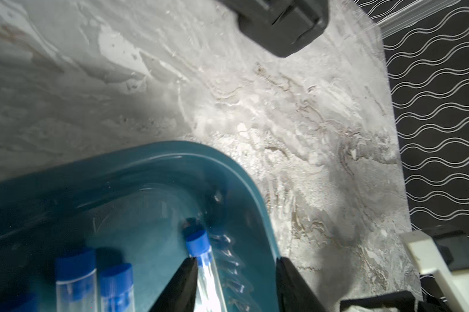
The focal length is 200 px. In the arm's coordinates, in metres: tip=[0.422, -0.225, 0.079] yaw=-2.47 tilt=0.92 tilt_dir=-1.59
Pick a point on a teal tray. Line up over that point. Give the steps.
Teal tray: at (235, 167)
Where the gripper would land: (192, 252)
Offset right in the picture ≈ -0.005 m (measured in the arm's xy plane; from this camera angle, the point appears right of the landing spot)
Offset up in the picture ≈ 0.046 m
Picture right, in the arm's axes = (cos(yaw), sin(yaw)) = (cos(-2.47), sin(-2.47)) = (-0.783, -0.622)
Picture up, in the arm's axes = (-sin(yaw), cos(yaw)) = (0.622, -0.783)
Move = offset right × picture right + offset up × picture up = -0.005 × (-0.783, -0.622) + 0.046 × (0.622, -0.783) = (0.033, -0.033) m
New position = tip + move = (0.422, -0.225) + (0.033, -0.033) = (0.455, -0.258) m
Length of the move = √(0.033² + (-0.033)²) = 0.047 m
Lined up before moving (within 0.02 m)? 0.047 ≥ 0.02, so no
